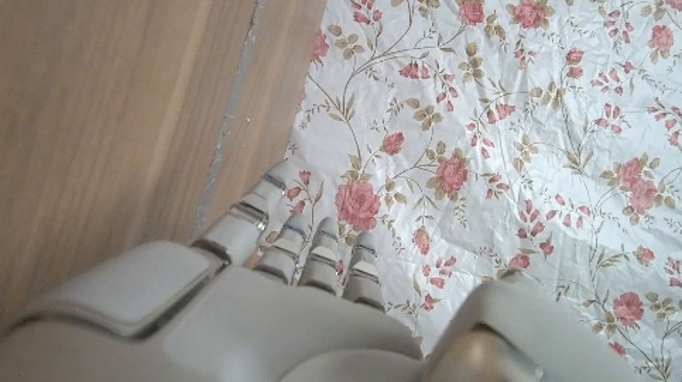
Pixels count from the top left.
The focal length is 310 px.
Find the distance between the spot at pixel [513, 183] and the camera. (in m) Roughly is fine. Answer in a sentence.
The distance from the camera to the spot at pixel [513, 183] is 0.57 meters.
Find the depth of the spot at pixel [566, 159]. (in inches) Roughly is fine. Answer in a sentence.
Seen from the camera, the spot at pixel [566, 159] lies at a depth of 23 inches.
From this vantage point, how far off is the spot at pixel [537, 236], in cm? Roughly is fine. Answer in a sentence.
Along the camera's viewing axis, the spot at pixel [537, 236] is 56 centimeters out.
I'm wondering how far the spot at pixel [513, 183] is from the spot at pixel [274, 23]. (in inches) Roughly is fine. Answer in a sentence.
The distance separating the spot at pixel [274, 23] and the spot at pixel [513, 183] is roughly 19 inches.
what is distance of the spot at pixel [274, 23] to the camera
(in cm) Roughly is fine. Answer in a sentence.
The spot at pixel [274, 23] sits 33 centimeters from the camera.
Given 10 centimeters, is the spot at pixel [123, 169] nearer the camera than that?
nope
